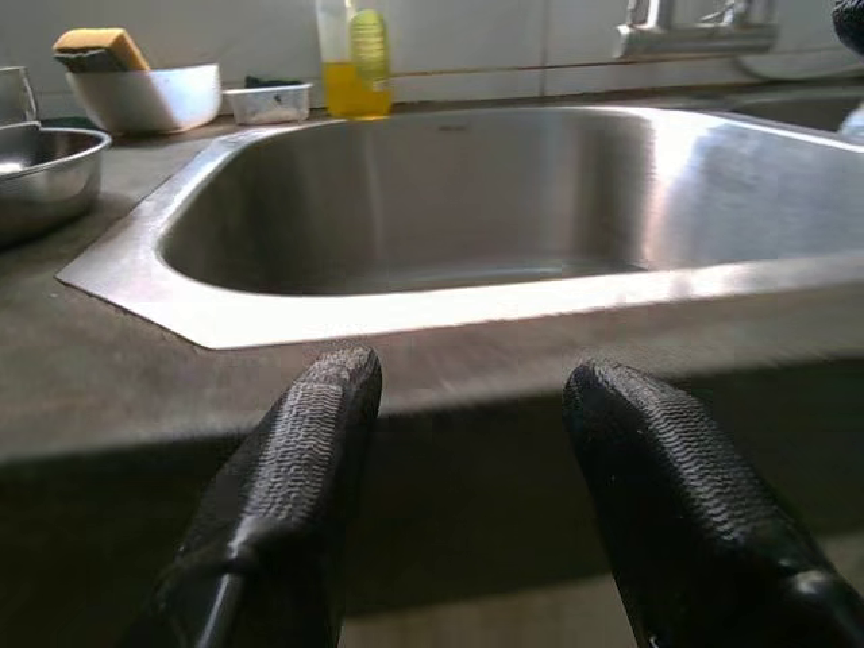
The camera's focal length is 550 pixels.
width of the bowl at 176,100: 5.3 cm
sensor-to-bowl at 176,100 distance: 48.4 cm
